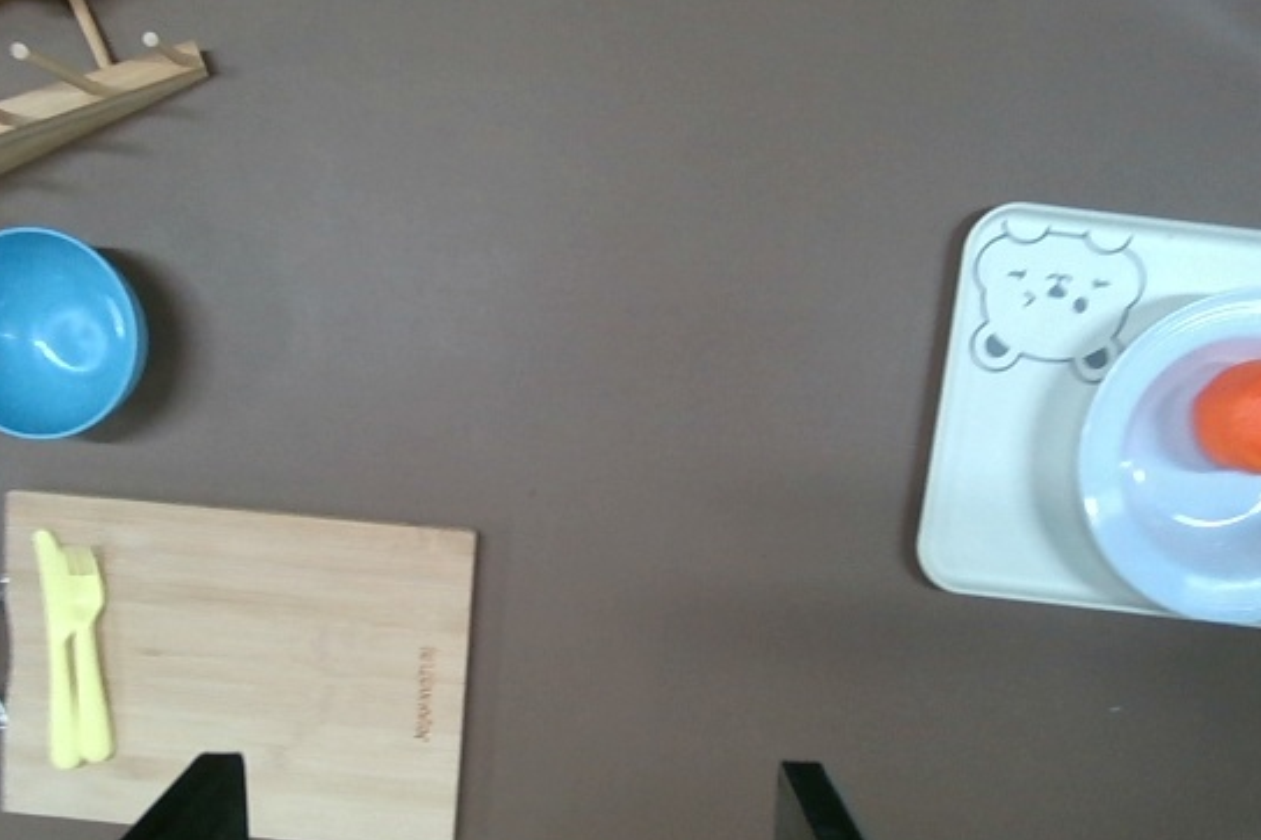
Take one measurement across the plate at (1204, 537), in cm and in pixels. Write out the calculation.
True size ≈ 21.4 cm
Edges: (1191, 305), (1191, 616)
Size in pixels = 616 - 305 = 311 px
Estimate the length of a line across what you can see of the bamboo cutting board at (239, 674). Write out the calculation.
True size ≈ 32.5 cm
Edges: (11, 654), (462, 694)
Size in pixels = √((462 - 11)² + (694 - 654)²) = 453 px
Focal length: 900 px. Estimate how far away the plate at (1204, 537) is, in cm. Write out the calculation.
Depth = focal length · true size / size in pixels = 900 · 21.4 / 311 = 61.9 cm
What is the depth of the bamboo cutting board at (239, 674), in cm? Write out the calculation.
Depth = focal length · true size / size in pixels = 900 · 32.5 / 453 = 64.6 cm
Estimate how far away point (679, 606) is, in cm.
63.6
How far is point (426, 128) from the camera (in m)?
0.60
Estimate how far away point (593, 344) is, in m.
0.62
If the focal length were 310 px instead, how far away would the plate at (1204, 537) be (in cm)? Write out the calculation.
Depth = focal length · true size / size in pixels = 310 · 21.4 / 311 = 21.3 cm
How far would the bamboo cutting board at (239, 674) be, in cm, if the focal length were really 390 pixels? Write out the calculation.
Depth = focal length · true size / size in pixels = 390 · 32.5 / 453 = 28.0 cm
